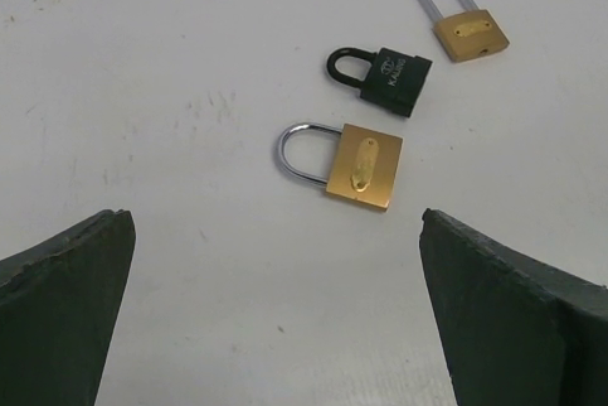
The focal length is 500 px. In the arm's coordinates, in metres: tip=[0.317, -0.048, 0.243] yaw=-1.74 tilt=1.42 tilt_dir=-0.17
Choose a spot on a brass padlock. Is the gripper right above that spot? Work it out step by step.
Brass padlock: pixel (366, 158)
Spot straight below the gripper: (267, 351)
Offset right in the picture: about 0.077 m
Offset up in the picture: about 0.144 m
Picture right, in the arm's axes = (cos(yaw), sin(yaw)) = (cos(-1.74), sin(-1.74)) = (-0.168, -0.986)
Picture up, in the arm's axes = (-sin(yaw), cos(yaw)) = (0.986, -0.168)
Move = offset right * picture right + offset up * picture up = 0.077 * (-0.168, -0.986) + 0.144 * (0.986, -0.168) = (0.129, -0.100) m
Target = tip + move = (0.317, -0.048) + (0.129, -0.100) = (0.446, -0.148) m
Distance to move = sqrt(0.129^2 + (-0.100)^2) = 0.163 m
Lined up (within 0.02 m)? 0.163 >= 0.02, so no
